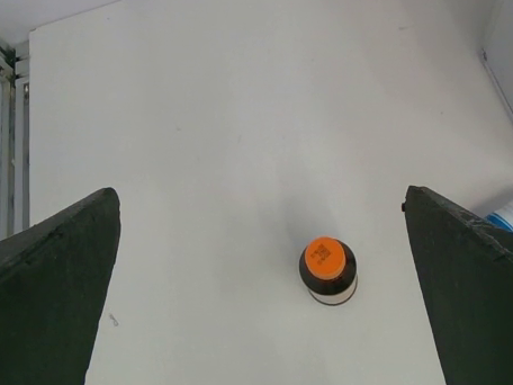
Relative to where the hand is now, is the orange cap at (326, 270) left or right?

right

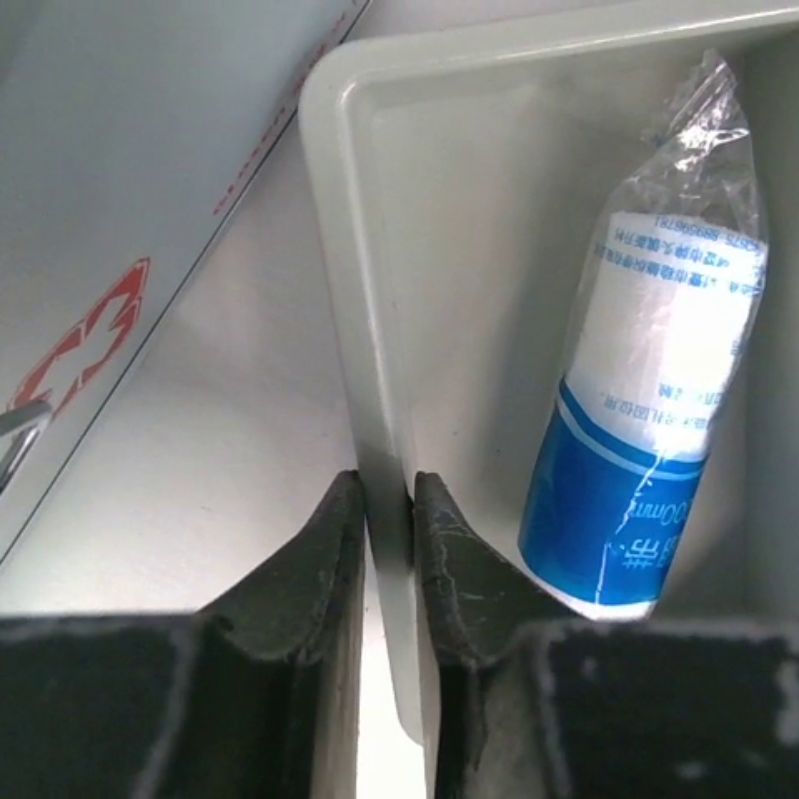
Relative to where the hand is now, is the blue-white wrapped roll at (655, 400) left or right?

right

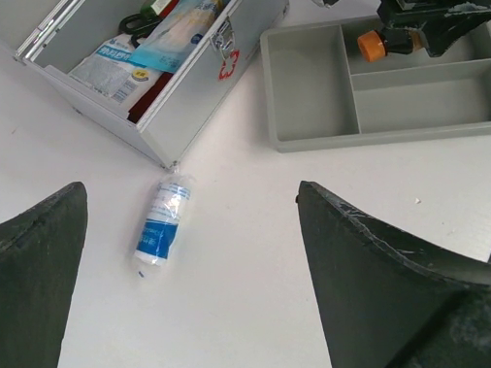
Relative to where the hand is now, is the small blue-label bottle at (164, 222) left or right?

left

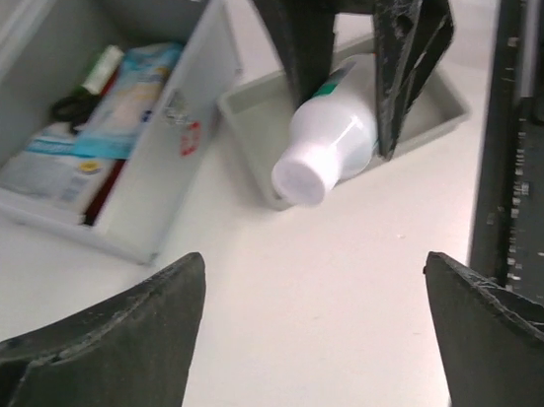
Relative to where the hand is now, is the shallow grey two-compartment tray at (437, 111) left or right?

right

